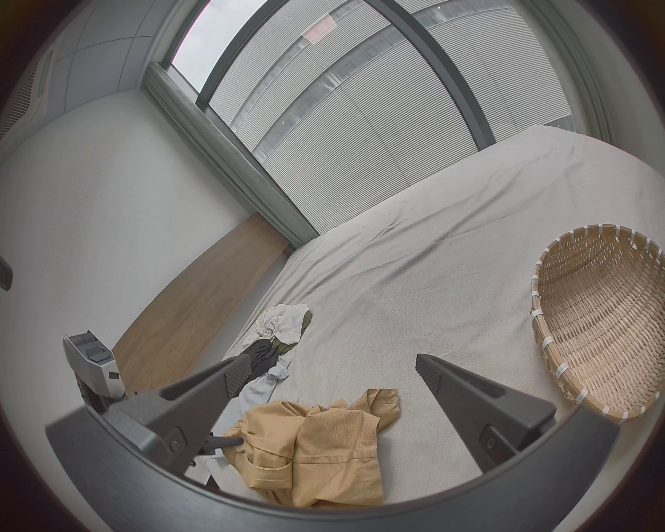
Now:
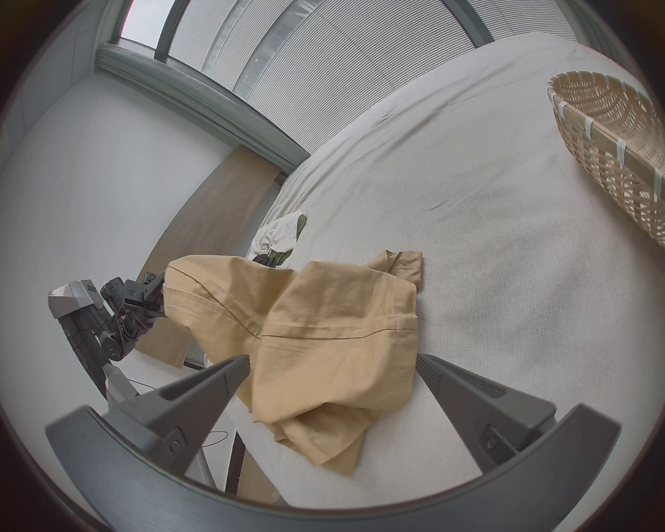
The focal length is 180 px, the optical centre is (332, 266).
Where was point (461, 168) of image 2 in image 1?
[449, 321]
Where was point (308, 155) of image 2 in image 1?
[316, 234]
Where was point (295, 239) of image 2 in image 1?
[299, 335]
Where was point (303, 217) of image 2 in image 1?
[309, 314]
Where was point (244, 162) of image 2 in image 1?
[257, 230]
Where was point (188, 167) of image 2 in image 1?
[205, 223]
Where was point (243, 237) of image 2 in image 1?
[244, 304]
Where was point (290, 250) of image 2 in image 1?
[293, 344]
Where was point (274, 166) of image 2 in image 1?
[283, 238]
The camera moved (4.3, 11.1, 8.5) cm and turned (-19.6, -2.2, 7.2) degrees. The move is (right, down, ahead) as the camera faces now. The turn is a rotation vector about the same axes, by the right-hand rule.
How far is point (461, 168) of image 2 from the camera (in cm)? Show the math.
In image 1: (449, 321)
Lens distortion: too large to triangulate
Depth by eye ≈ 20.0 cm
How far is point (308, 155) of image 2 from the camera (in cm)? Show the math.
In image 1: (316, 234)
Lens distortion: too large to triangulate
Depth by eye ≈ 120.3 cm
